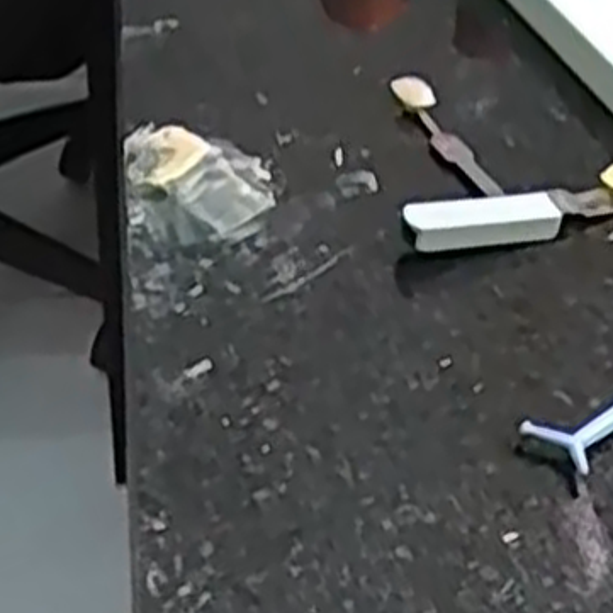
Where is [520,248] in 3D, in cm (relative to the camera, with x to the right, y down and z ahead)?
(4.4, -1.2, 25.6)

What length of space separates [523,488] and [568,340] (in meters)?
0.04

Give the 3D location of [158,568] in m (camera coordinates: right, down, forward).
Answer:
(-0.023, 0.040, 0.197)

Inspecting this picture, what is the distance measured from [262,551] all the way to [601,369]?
0.08 metres

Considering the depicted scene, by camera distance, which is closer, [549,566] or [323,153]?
[549,566]

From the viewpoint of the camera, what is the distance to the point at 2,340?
1.38 m

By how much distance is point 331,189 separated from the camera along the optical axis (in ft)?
0.87

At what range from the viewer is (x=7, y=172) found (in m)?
1.34

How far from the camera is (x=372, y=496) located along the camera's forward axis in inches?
8.22

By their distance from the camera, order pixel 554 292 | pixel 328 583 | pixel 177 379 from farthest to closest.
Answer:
pixel 554 292, pixel 177 379, pixel 328 583

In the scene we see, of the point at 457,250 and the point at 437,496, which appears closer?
the point at 437,496

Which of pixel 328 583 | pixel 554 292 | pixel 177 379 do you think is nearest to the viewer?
pixel 328 583

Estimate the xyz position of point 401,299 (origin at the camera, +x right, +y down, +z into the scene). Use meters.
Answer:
(0.019, -0.001, 0.246)

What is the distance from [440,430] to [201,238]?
0.06 meters

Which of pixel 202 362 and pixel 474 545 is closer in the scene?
pixel 474 545

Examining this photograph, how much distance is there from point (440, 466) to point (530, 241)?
63 mm

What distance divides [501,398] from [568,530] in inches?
1.18

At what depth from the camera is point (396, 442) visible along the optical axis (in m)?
0.22

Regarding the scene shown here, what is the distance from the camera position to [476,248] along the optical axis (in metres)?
0.25

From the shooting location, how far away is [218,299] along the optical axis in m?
0.24

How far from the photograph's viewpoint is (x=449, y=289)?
0.25 metres

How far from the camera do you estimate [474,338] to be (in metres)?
0.24

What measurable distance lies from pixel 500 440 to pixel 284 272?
0.183 feet
